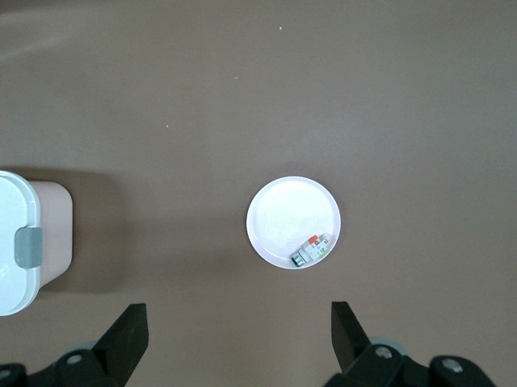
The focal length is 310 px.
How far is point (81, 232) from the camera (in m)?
0.65
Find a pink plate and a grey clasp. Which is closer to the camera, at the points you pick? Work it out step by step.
Pink plate: at (279, 214), depth ≈ 62.3 cm
Grey clasp: at (30, 245), depth ≈ 49.3 cm
Depths: 49.3 < 62.3
Closer: grey clasp
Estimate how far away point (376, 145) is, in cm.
61.3
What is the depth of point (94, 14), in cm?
61.5
